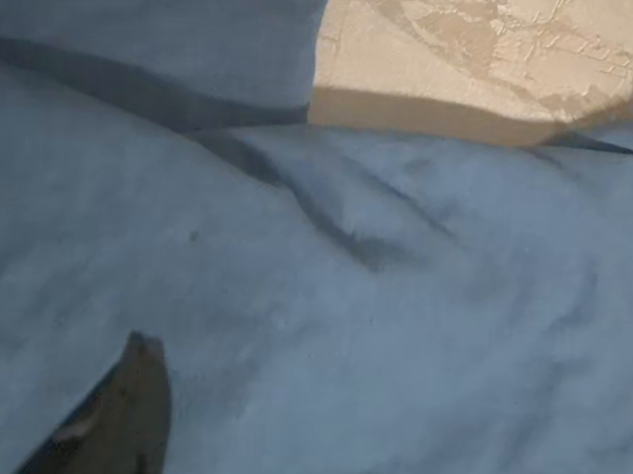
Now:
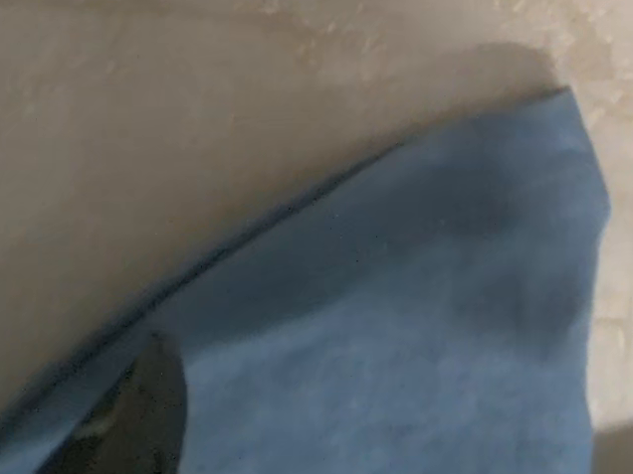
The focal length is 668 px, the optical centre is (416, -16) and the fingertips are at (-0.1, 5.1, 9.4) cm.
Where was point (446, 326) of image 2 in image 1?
[254, 2]
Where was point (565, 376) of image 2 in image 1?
[306, 39]
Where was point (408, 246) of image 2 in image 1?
out of view
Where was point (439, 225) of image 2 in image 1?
out of view
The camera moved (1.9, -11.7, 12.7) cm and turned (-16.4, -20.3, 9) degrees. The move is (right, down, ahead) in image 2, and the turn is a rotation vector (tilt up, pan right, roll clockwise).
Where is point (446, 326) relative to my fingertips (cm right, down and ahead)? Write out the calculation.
Match in image 1: (254, 2)
Lens distortion: small
With the camera's turn undone = (254, 2) rotated by (16.4, 20.3, -9) degrees = (483, -186)
Parallax in y = -186 - 326 = -512 px
Pixels from centre = -186 - (-16) = -170 px
Depth = (focal length * move down - pixels from centre * move ahead) / parallax = (668 * (-11.7) - (-170) * 12.7) / (-512) = (-7815.6 - (-2159)) / (-512) = -5656.6 / (-512) = 11.0 cm
Right of the camera ≈ 0.5 cm
Down from the camera ≈ 5.3 cm
Offset = (right, down, depth) - fingertips = (0.5, 5.3, 11.0) - (-0.1, 5.1, 9.4) = (0.6, 0.2, 1.6) cm
Between the fingers? maybe
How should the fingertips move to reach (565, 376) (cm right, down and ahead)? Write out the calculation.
Match in image 1: (306, 39)
Lens distortion: small
With the camera's turn undone = (306, 39) rotated by (16.4, 20.3, -9) degrees = (541, -158)
Parallax in y = -158 - 376 = -534 px
Pixels from centre = -158 - (-16) = -142 px
Depth = (focal length * move down - pixels from centre * move ahead) / parallax = (668 * (-11.7) - (-142) * 12.7) / (-534) = (-7815.6 - (-1803.4)) / (-534) = -6012.2 / (-534) = 11.3 cm
Right of the camera ≈ 2.6 cm
Down from the camera ≈ 6.2 cm
Offset = (right, down, depth) - fingertips = (2.6, 6.2, 11.3) - (-0.1, 5.1, 9.4) = (2.7, 1.1, 1.9) cm
Between the fingers? no
